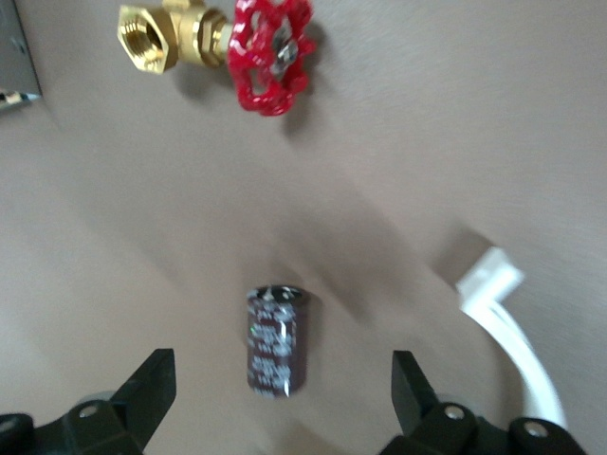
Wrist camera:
Input: In the left-right direction, how far is the electrolytic capacitor located at x=277, y=338 from the fingers? Answer in a sentence.
Output: Taken left-right from the claw, the electrolytic capacitor located at x=277, y=338 is located 0.3 centimetres to the left.
Input: how much up/down does the arm need to go, in the tool frame, to face the electrolytic capacitor located at x=277, y=338 straight on
Answer in a sentence.
Output: To line the gripper up with the electrolytic capacitor located at x=277, y=338 in its own frame, it must move 1.4 centimetres up.
